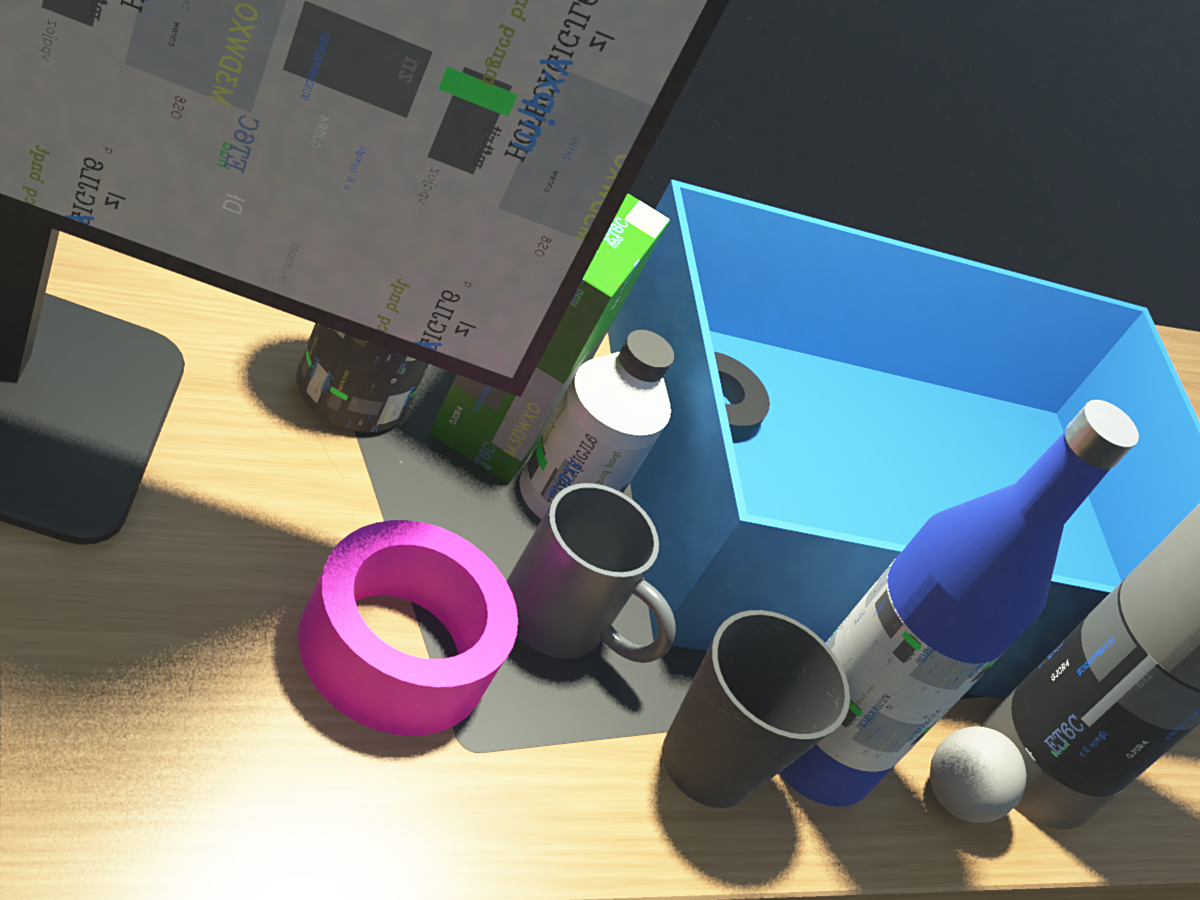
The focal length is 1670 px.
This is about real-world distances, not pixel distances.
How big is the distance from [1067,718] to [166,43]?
0.630 meters

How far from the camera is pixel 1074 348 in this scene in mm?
1290

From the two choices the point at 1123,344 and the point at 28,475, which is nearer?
the point at 28,475

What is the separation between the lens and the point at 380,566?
0.931 metres

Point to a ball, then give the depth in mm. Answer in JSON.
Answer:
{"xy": [978, 774], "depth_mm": 980}

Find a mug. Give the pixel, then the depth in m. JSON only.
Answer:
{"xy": [581, 592], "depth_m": 0.934}

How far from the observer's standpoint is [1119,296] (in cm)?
319.4

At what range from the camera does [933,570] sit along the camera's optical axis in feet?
2.837

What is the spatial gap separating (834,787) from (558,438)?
26.2 cm

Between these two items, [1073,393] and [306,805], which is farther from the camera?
[1073,393]

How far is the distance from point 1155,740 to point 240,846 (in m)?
0.524

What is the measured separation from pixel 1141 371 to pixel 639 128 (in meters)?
0.620

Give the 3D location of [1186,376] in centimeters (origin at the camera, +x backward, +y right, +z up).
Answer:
(-147.0, 51.5, 6.5)

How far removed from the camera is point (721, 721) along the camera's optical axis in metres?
0.892

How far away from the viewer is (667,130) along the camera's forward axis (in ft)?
9.694

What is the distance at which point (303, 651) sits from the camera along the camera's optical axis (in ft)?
2.960

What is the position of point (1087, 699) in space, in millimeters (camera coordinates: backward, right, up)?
(-979, 285, -146)

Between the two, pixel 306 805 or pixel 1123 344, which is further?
pixel 1123 344

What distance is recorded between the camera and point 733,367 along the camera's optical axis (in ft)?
3.895
